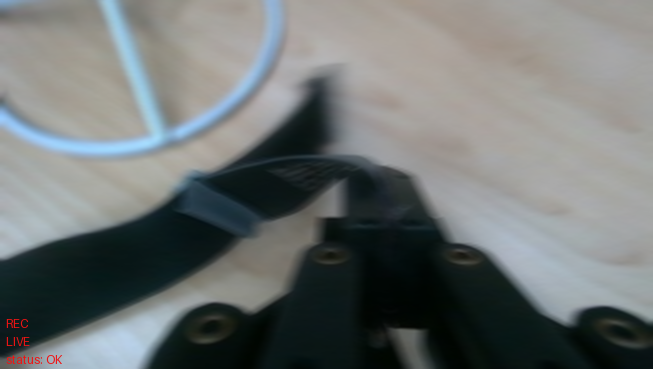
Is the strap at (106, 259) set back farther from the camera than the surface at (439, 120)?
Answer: no
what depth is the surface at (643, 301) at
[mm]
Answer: Maybe 141 millimeters.
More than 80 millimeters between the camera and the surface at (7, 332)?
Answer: yes
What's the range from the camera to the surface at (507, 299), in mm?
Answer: Roughly 60 millimeters.
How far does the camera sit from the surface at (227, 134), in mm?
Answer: It's roughly 161 millimeters from the lens.
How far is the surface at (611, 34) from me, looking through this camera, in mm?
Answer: Roughly 190 millimeters from the viewpoint.
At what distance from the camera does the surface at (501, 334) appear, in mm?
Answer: The camera is 53 millimeters from the surface at (501, 334).
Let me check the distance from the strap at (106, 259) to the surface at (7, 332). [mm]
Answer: Just about 39 millimeters.
